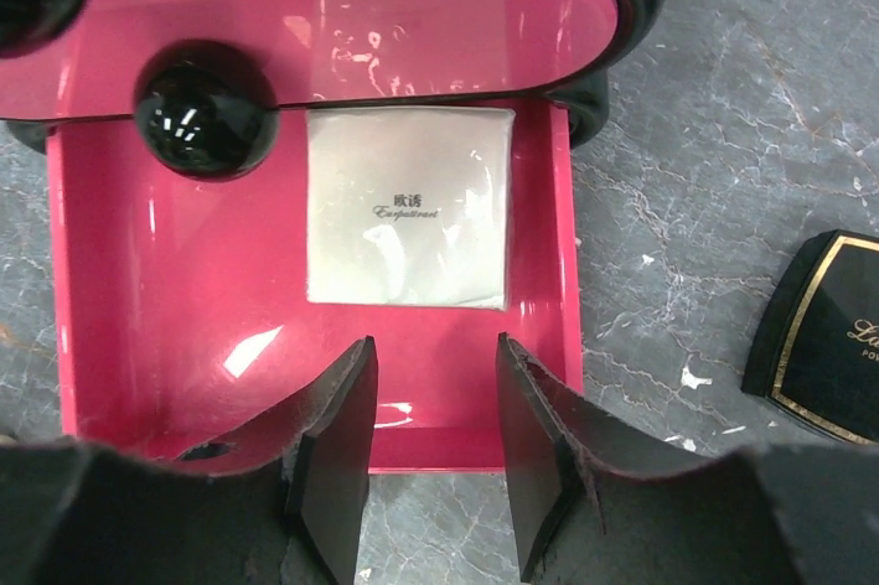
Q1. How far is the black compact laterally from where the fingertips are? Roughly is fine.
A1. Right: 0.13 meters.

